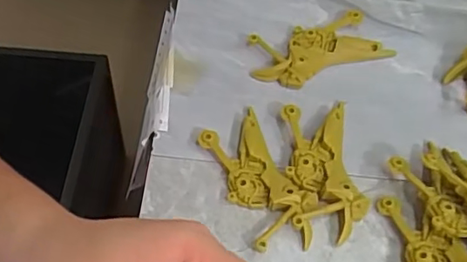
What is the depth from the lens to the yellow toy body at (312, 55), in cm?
42.4
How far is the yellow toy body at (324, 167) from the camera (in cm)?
37.0
